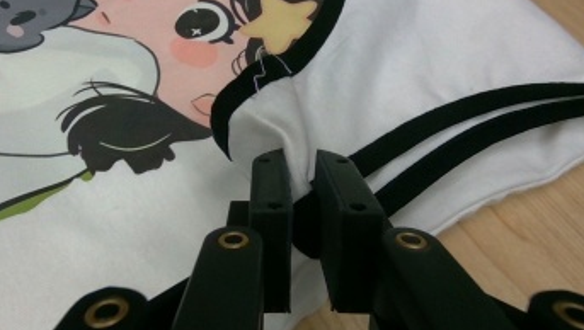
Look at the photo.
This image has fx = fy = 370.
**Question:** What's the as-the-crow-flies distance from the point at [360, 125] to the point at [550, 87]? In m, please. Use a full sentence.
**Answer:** The distance separating the point at [360, 125] and the point at [550, 87] is roughly 0.085 meters.

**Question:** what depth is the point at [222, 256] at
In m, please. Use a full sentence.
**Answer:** The point at [222, 256] is at a depth of 0.065 meters.

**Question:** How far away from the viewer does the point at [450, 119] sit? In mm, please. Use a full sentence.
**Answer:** The distance between the lens and the point at [450, 119] is 137 millimeters.

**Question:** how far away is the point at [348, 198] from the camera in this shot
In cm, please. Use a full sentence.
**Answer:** In this image, the depth of the point at [348, 198] is roughly 7.9 centimeters.

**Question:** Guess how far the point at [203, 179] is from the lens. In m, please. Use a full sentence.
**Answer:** The camera is separated from the point at [203, 179] by 0.123 meters.

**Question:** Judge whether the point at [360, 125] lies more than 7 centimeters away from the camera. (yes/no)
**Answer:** Yes.

